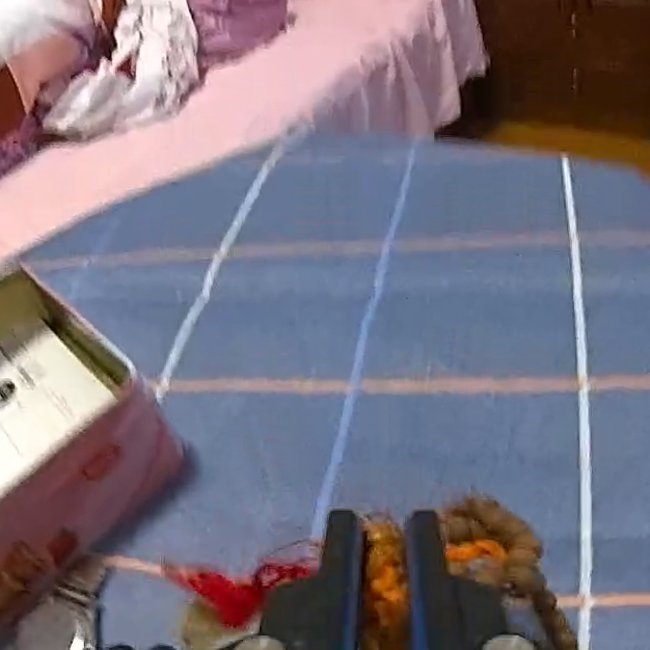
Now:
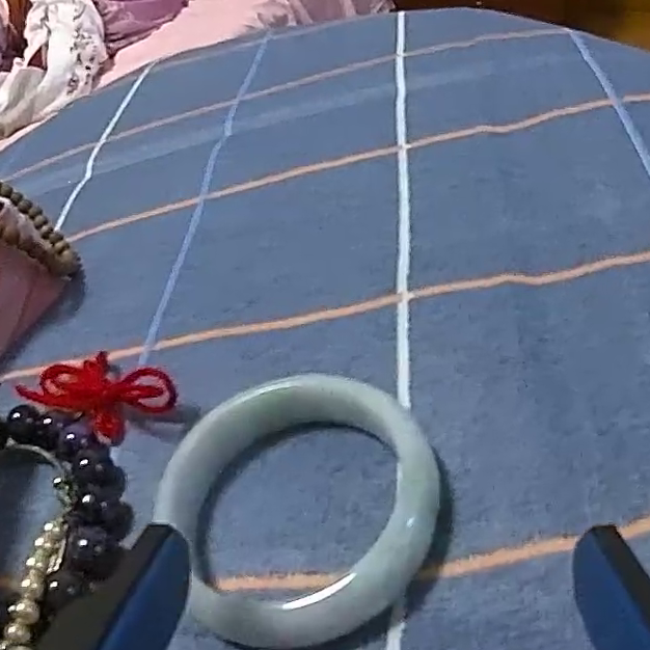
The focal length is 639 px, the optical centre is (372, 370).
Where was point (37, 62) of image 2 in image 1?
[126, 69]
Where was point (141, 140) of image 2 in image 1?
[271, 264]
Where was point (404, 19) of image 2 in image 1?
[570, 177]
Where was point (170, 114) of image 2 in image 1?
[305, 238]
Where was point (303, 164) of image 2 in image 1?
[471, 374]
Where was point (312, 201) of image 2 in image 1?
[483, 435]
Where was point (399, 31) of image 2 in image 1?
[567, 197]
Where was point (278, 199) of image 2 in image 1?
[445, 420]
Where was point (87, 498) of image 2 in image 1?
out of view
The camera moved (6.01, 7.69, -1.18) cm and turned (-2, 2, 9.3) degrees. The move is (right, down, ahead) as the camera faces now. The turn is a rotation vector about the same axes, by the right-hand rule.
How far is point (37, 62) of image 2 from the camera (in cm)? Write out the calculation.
Same point in image 1: (126, 69)
Lens distortion: too large to triangulate
Depth ≈ 91.9 cm
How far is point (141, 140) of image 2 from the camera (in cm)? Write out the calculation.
Same point in image 1: (271, 264)
Lens distortion: too large to triangulate
Depth ≈ 33.2 cm
